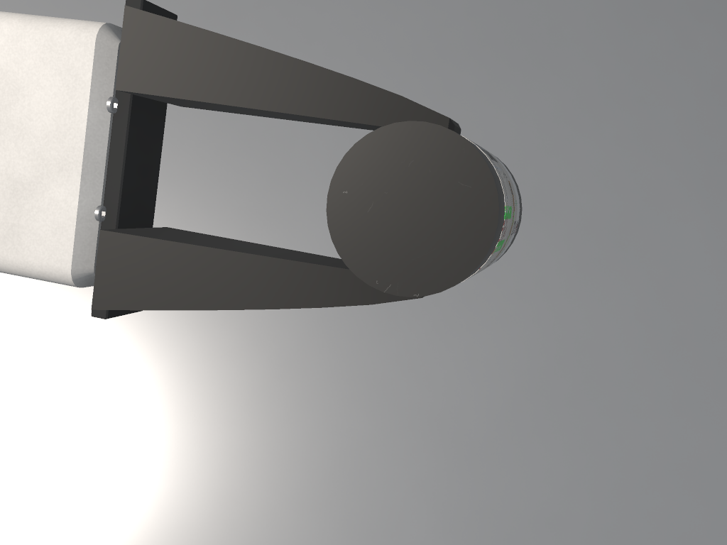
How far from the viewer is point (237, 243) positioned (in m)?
0.278

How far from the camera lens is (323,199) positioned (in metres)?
0.443

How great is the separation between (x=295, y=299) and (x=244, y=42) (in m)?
0.076

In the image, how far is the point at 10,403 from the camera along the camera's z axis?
0.414 metres

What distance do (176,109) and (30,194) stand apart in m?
0.201

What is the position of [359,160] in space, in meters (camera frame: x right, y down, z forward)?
(-0.001, -0.027, 0.206)

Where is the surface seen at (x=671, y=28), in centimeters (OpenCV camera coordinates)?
(17.0, -13.5, 47.0)

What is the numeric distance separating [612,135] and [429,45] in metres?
0.111

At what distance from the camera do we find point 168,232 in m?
0.282

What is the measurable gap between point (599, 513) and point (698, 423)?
6.5cm

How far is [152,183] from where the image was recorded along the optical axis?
28.6cm

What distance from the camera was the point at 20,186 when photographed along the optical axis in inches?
10.62

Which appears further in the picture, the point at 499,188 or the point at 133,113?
the point at 133,113

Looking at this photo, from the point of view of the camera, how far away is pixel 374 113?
245 mm

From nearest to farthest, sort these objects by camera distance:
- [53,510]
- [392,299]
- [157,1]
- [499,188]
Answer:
[499,188] < [392,299] < [53,510] < [157,1]

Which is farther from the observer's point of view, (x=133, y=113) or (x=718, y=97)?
(x=718, y=97)

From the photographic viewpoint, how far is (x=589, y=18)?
473mm

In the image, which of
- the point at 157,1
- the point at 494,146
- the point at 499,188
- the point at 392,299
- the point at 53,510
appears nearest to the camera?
the point at 499,188

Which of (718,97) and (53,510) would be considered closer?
(53,510)

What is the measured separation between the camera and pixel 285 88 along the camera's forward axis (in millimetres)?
247

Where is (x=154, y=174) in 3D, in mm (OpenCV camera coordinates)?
(-70, -33, 286)
